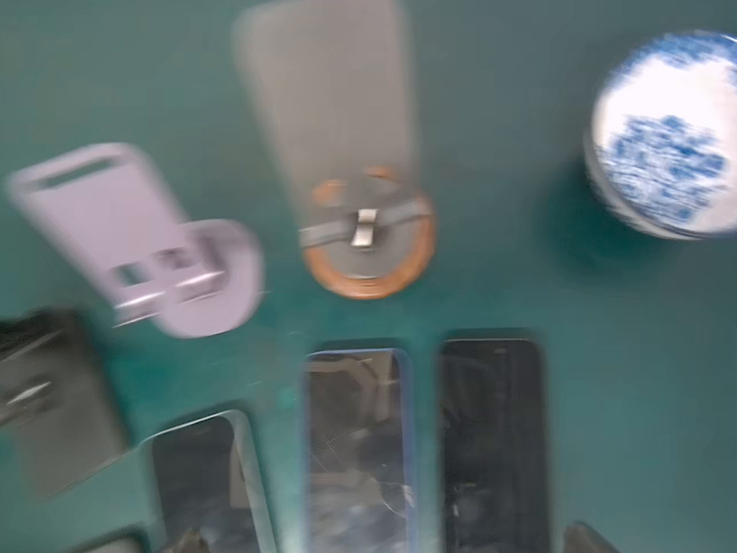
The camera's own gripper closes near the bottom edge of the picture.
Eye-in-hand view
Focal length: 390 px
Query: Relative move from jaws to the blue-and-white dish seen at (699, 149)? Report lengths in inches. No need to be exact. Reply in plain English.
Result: To touch the blue-and-white dish, the robot must shift its gripper 8 inches right, 3 inches up and 8 inches forward.
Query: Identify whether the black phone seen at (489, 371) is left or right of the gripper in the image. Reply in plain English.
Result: With respect to the fingers, the black phone seen at (489, 371) is located on the right.
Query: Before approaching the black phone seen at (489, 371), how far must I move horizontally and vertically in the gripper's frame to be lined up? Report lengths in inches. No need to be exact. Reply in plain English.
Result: The sideways and vertical offset from the gripper's axis to the black phone seen at (489, 371) is 3 inches right and 2 inches down.
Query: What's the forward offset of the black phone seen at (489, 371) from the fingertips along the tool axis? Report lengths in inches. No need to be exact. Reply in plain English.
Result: The black phone seen at (489, 371) lies ahead of the gripper tips, along the gripper axis, by 6 inches.
